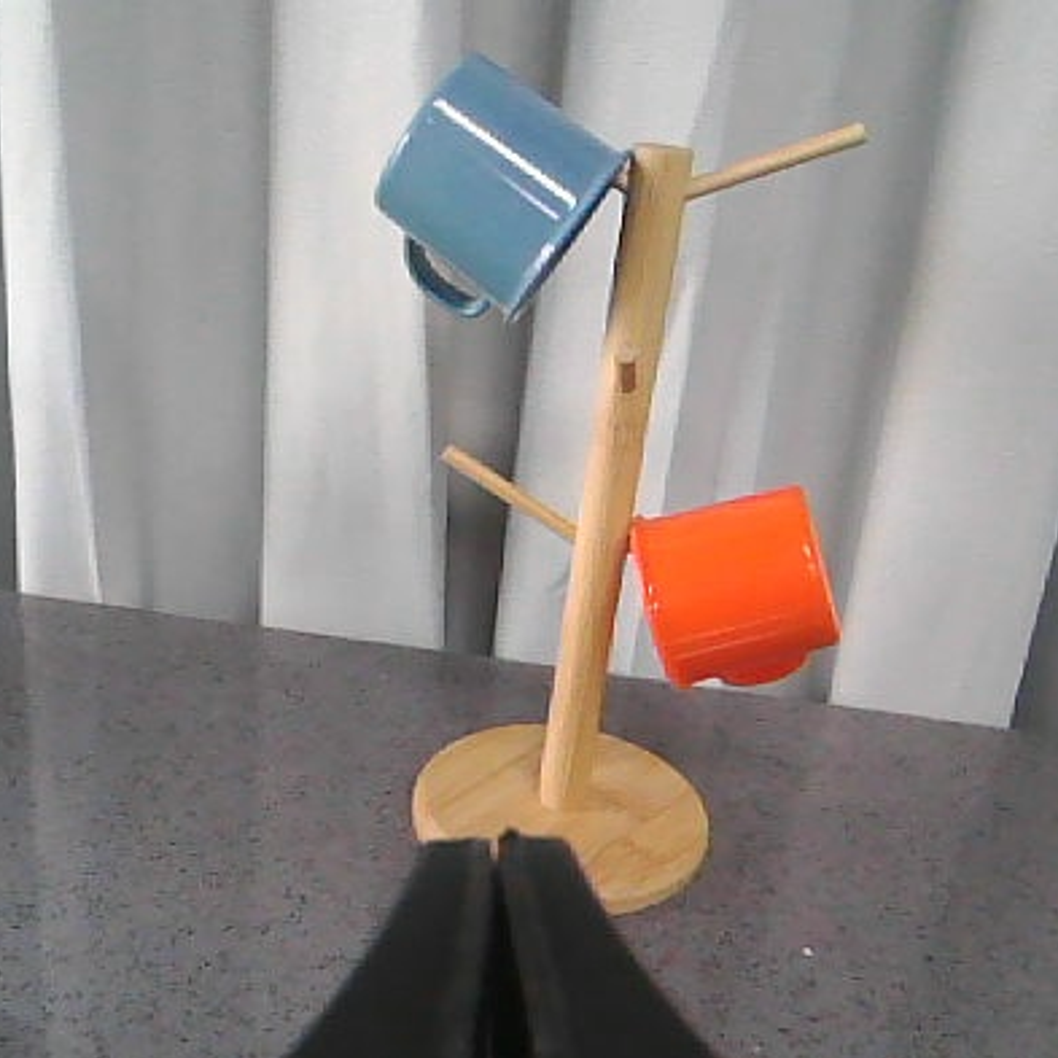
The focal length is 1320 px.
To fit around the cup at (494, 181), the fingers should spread 0.069 m.
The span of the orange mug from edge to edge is 0.068 m.
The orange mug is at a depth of 0.500 m.
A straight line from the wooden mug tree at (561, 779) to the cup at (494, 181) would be 0.252 m long.
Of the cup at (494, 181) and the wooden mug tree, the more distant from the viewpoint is the wooden mug tree.
